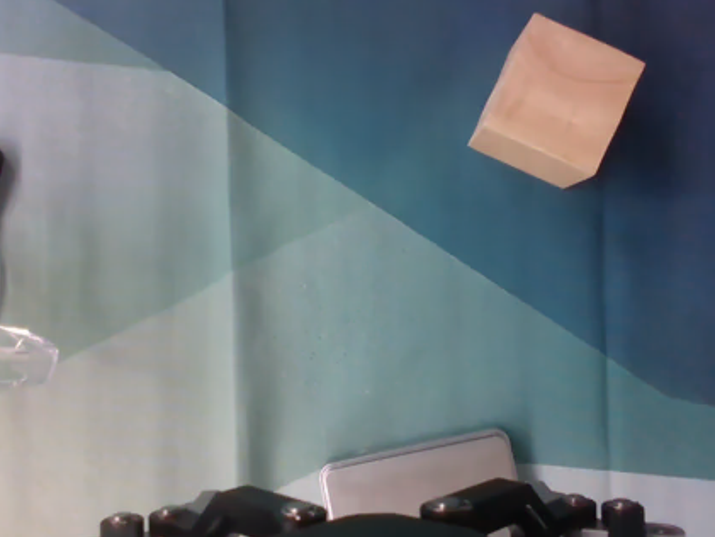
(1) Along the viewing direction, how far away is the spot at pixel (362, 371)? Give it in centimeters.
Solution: 43 cm
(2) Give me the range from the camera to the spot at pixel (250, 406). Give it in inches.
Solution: 17 in
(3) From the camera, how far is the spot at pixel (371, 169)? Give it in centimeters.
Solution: 43 cm
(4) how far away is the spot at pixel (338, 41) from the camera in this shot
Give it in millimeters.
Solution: 426 mm
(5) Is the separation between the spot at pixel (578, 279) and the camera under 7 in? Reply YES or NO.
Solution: NO
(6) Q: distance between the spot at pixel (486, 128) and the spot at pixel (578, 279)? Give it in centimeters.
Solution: 11 cm
